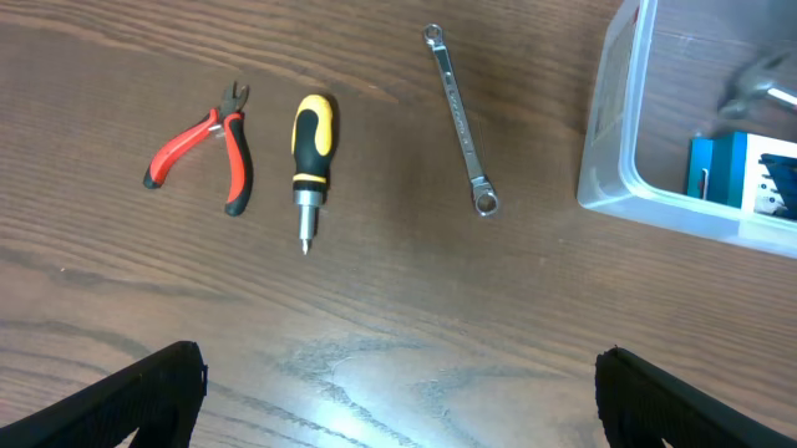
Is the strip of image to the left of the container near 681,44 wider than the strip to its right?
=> yes
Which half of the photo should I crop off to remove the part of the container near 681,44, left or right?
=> right
